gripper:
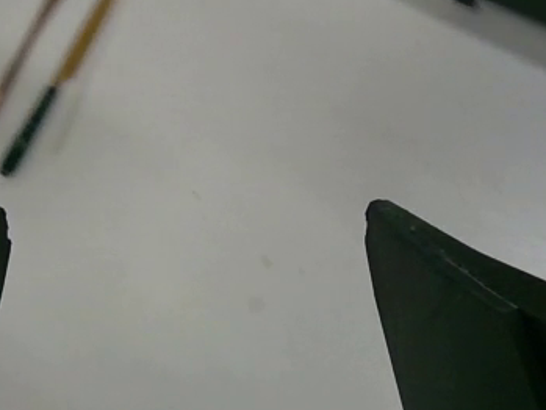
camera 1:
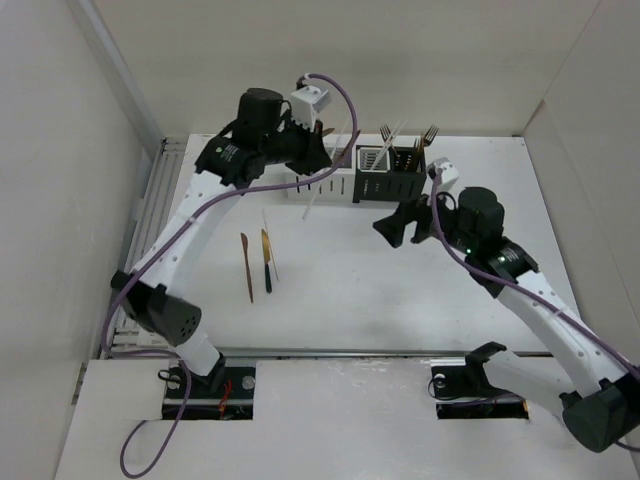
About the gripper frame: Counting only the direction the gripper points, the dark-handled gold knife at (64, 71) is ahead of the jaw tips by 29.1 cm.
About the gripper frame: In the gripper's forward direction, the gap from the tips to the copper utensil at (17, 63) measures 31.2 cm.
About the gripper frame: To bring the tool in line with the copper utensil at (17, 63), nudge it left.
